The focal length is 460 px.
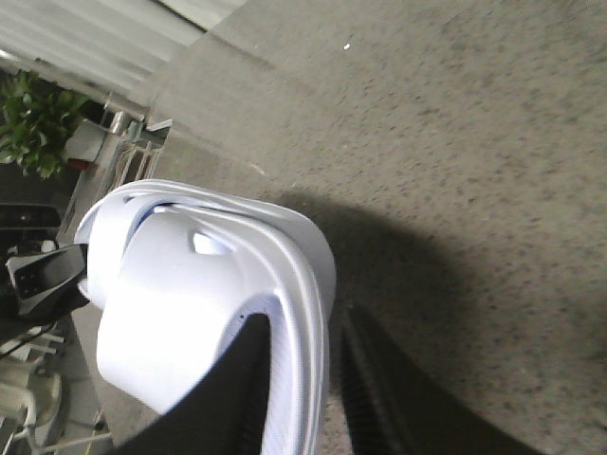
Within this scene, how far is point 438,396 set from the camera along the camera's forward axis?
7.5 centimetres

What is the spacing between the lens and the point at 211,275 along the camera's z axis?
228 millimetres

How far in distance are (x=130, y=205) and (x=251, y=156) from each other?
0.710ft

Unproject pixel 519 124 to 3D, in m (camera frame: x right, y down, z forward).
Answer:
(0.107, -0.047, 0.236)

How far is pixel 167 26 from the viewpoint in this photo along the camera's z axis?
939 mm

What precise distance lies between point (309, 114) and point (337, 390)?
24.9cm

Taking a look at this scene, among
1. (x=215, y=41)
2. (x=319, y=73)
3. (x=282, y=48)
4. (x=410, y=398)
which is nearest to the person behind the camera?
(x=410, y=398)

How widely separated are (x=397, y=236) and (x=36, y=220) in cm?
34.9

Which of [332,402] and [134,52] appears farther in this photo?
[134,52]

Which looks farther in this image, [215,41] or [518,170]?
[215,41]

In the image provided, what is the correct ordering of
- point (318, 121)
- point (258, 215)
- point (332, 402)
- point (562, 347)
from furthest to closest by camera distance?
point (318, 121), point (332, 402), point (258, 215), point (562, 347)

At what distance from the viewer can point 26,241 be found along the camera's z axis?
0.417 meters

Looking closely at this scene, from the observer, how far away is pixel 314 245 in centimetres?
23.5

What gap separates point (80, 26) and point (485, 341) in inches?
47.18

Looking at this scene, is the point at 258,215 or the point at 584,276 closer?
the point at 584,276

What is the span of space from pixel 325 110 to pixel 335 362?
217 mm

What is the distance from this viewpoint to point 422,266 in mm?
255

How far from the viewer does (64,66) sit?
150.4 cm

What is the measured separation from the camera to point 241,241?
224 millimetres

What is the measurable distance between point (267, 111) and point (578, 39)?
340 millimetres

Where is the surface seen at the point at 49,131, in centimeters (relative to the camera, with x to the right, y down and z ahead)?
(-84.8, -28.5, 154.3)

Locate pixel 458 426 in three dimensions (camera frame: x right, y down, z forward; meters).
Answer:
(0.021, 0.029, 0.066)

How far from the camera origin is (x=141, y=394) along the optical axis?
253mm
